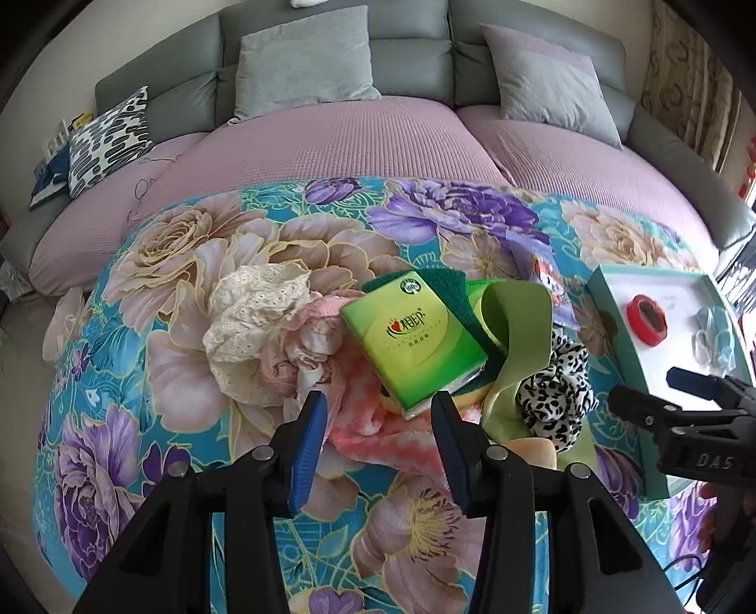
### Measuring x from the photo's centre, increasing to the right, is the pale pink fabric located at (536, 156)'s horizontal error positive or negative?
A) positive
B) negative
A

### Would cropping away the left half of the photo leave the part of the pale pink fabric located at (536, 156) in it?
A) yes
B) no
A

